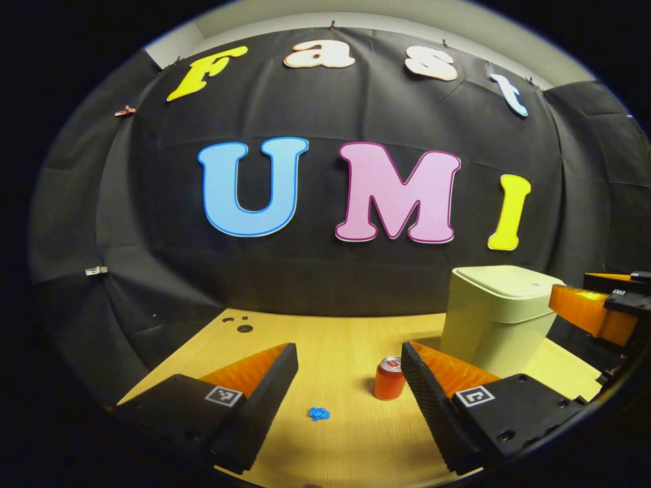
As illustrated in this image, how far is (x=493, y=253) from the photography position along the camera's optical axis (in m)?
0.530

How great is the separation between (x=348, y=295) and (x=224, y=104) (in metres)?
0.845

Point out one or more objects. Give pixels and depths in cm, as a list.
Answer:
- crumpled paper (319,413): 29.0 cm
- pop can (390,379): 31.2 cm
- worktop (332,346): 54.7 cm

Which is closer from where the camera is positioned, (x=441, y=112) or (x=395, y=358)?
(x=395, y=358)

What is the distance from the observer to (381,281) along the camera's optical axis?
0.638 meters

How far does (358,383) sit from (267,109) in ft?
2.919

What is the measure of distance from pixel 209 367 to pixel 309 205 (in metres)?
0.564

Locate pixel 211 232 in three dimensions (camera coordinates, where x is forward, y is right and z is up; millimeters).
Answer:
(602, -352, 43)

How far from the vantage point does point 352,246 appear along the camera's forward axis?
24.06 inches

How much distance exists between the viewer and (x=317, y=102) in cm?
53.6

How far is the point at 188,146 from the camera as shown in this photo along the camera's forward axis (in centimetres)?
55.5

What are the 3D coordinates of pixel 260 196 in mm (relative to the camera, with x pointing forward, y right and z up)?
(585, -185, 151)

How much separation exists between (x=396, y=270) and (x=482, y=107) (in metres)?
0.701

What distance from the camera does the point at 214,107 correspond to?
1.752 ft

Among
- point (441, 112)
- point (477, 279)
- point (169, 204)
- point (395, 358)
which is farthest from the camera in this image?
point (169, 204)

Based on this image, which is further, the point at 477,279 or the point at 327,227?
the point at 327,227

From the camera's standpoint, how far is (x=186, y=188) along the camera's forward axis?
575 millimetres

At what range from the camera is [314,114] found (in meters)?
0.545
